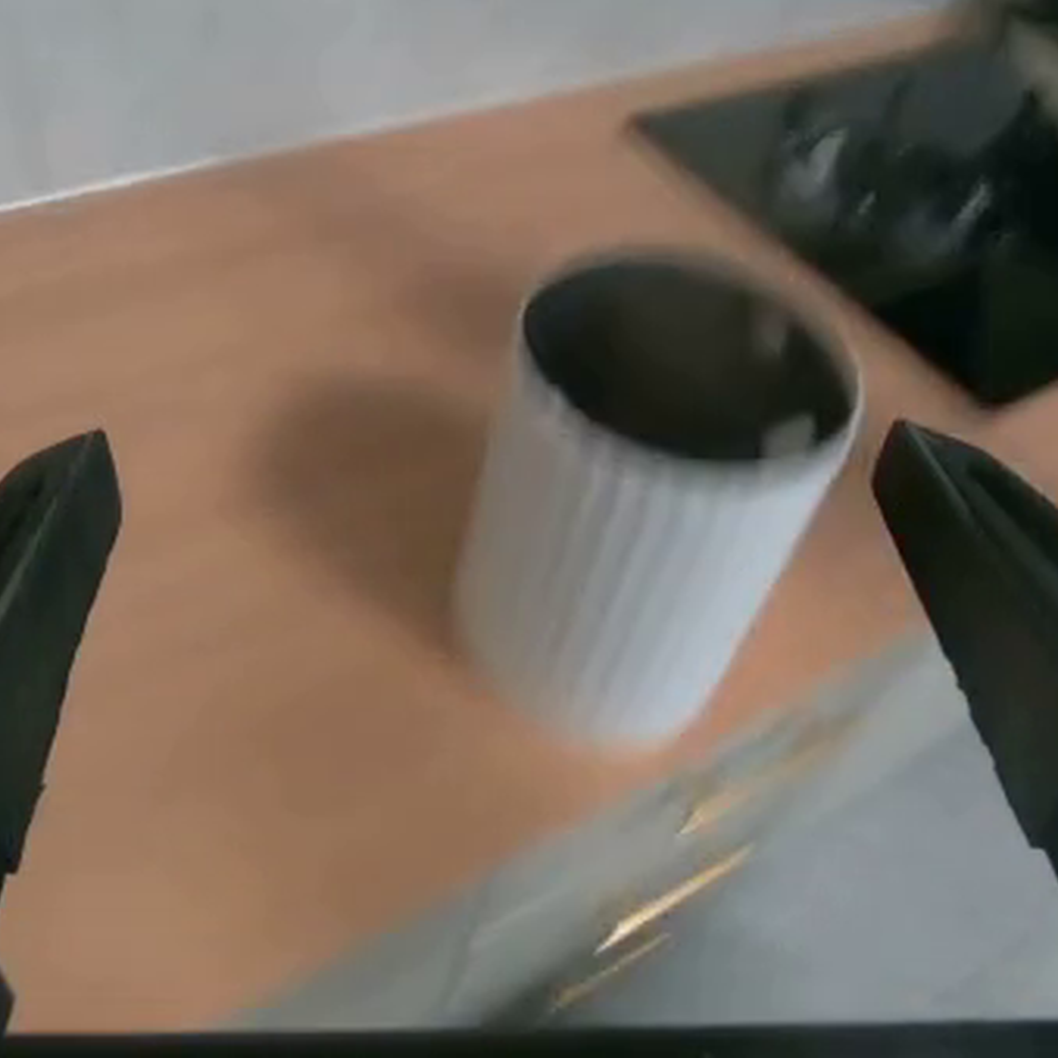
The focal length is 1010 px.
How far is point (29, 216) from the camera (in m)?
0.756
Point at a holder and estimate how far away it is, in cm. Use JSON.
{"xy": [647, 529], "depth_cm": 38.2}
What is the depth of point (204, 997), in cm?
42.4
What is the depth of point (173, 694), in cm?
51.7
